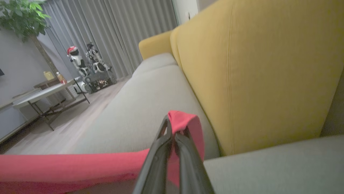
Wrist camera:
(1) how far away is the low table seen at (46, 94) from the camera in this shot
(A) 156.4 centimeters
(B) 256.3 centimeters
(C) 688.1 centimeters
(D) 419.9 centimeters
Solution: (A)
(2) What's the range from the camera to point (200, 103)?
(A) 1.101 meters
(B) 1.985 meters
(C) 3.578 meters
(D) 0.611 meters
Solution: (D)
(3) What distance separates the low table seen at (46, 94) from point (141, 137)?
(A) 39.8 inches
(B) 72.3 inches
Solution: (B)
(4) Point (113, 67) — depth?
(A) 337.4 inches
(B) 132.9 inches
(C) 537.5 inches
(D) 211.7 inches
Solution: (B)
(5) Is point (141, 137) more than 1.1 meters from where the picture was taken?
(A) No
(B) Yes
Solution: (A)
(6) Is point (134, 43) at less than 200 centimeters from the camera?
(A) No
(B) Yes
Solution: (A)
